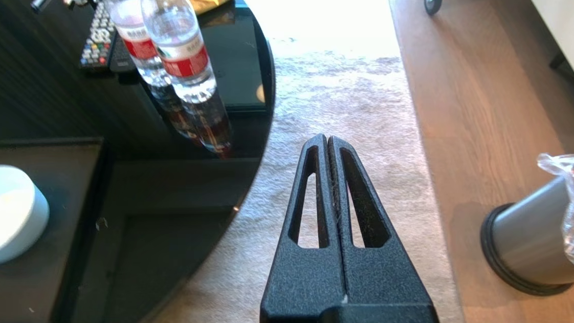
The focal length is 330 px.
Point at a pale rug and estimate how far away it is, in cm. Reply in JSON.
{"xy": [341, 105], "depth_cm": 106.4}
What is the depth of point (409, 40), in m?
1.21
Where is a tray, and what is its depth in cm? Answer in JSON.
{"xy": [35, 284], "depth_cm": 37.8}
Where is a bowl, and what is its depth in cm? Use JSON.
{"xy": [3, 215], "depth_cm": 42.2}
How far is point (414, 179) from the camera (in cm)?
92.2
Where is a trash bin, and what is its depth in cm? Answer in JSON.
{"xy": [535, 243], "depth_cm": 72.5}
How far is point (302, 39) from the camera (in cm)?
122.1
